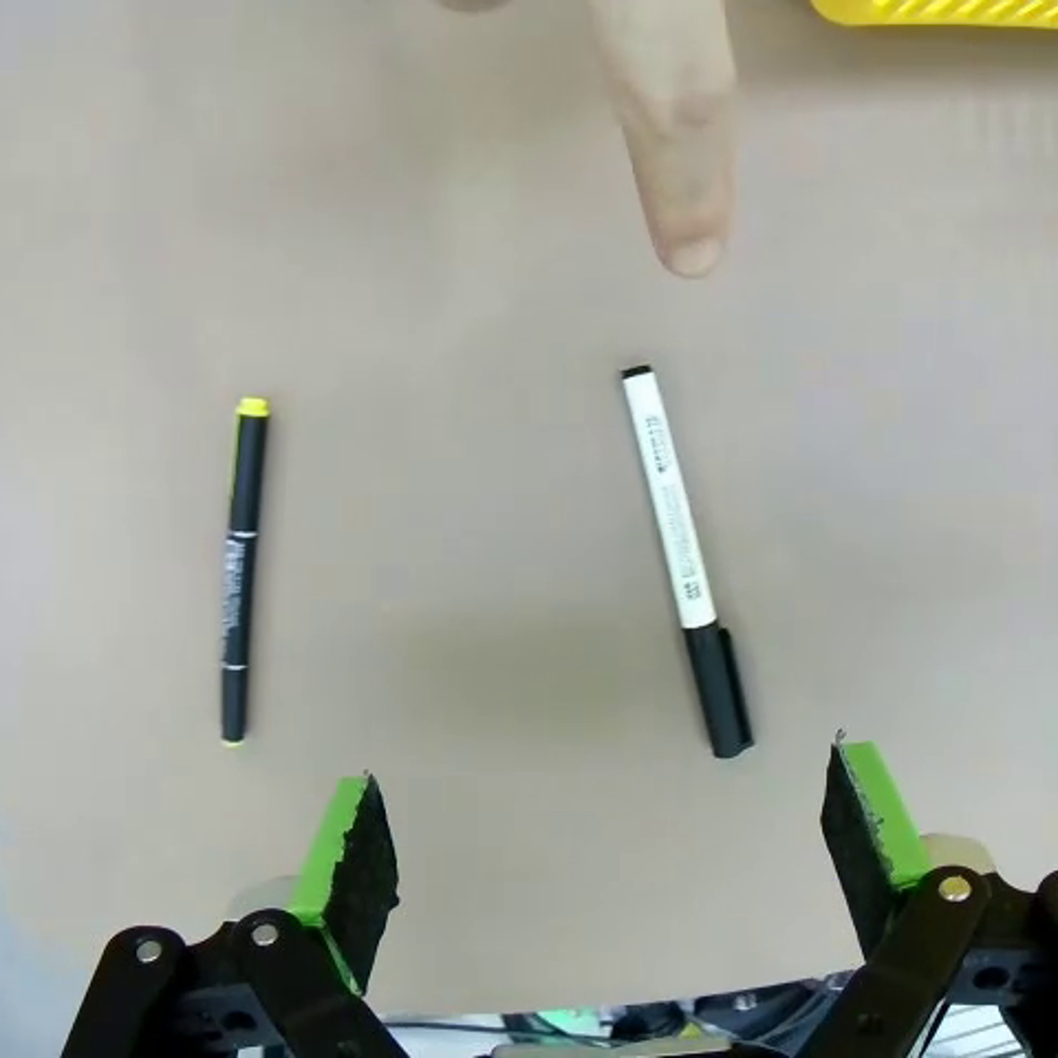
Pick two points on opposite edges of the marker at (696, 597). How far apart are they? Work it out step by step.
Real size ≈ 13.8 cm
Edge pixels: (637, 367), (737, 755)
Apparent size = sqrt((737 - 637)^2 + (755 - 367)^2) = 401 px
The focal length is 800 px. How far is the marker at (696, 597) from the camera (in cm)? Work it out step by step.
Distance = focal length * real size / apparent size = 800 * 13.8 / 401 = 27.5 cm
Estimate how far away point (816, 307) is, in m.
0.25
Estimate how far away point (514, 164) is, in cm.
24.7
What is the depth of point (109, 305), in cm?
26.9
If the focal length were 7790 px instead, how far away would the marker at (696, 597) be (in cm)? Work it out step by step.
Distance = focal length * real size / apparent size = 7790 * 13.8 / 401 = 268.1 cm
